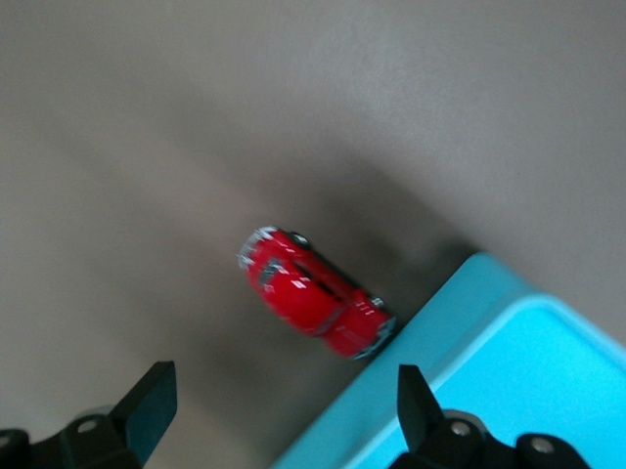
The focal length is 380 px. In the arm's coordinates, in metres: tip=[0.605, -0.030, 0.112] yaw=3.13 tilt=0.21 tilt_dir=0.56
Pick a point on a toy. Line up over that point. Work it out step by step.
Toy: pixel (315, 290)
Spot straight below the gripper: (318, 301)
Gap right in the picture ≈ -0.003 m
Gap up in the picture ≈ 0.007 m
Picture right, in the arm's axes = (cos(yaw), sin(yaw)) = (cos(3.13), sin(3.13)) = (-1.000, 0.012)
Picture up, in the arm's axes = (-sin(yaw), cos(yaw)) = (-0.012, -1.000)
Move = gap right × picture right + gap up × picture up = -0.003 × (-1.000, 0.012) + 0.007 × (-0.012, -1.000) = (0.003, -0.007) m
New position = tip + move = (0.605, -0.030) + (0.003, -0.007) = (0.608, -0.037) m
Length of the move = √(0.003² + (-0.007)²) = 0.008 m
Lined up already (within 0.02 m)? 0.008 < 0.02, so yes
